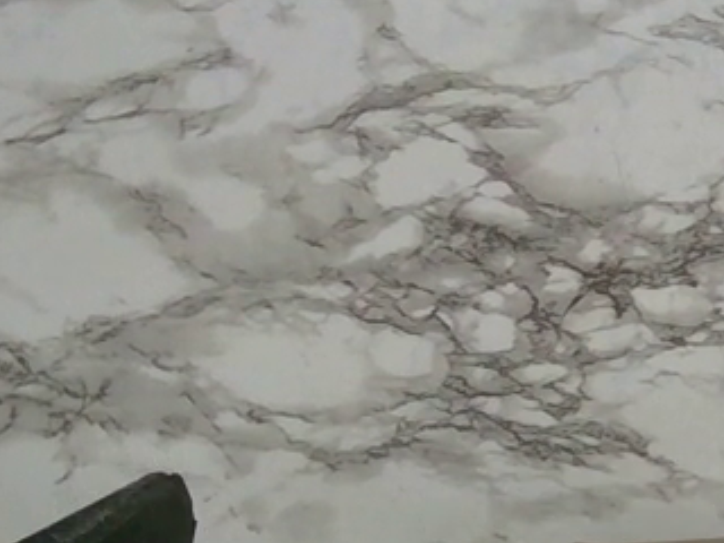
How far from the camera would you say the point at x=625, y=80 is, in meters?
0.537 meters
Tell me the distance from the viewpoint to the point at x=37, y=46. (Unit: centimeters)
58.6 centimeters
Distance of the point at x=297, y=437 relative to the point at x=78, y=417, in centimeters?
10.3 centimeters
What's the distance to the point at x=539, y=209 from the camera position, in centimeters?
50.4 centimeters
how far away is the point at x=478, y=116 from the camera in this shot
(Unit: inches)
21.0 inches
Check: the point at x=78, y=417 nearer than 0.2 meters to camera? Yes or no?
no
